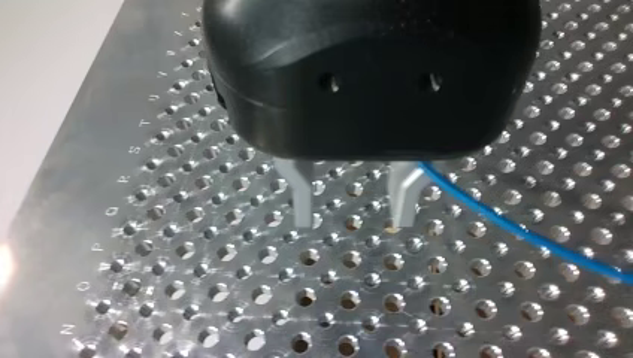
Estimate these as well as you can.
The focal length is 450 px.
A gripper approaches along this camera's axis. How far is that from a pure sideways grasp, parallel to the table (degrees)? 56
